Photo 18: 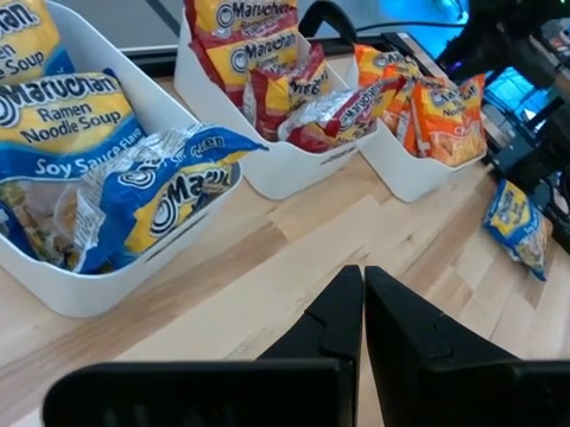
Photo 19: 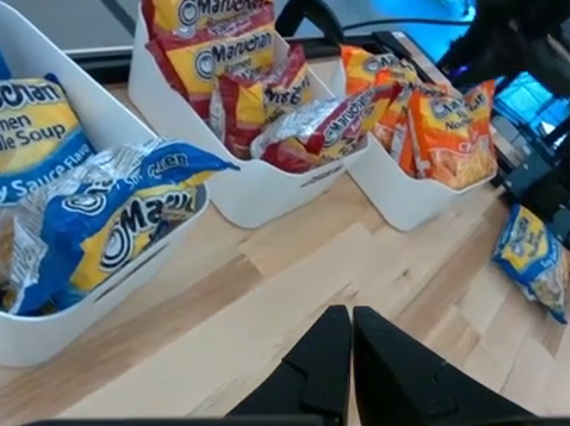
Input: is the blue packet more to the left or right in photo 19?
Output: Left.
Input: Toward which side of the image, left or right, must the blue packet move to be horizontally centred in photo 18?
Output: Right.
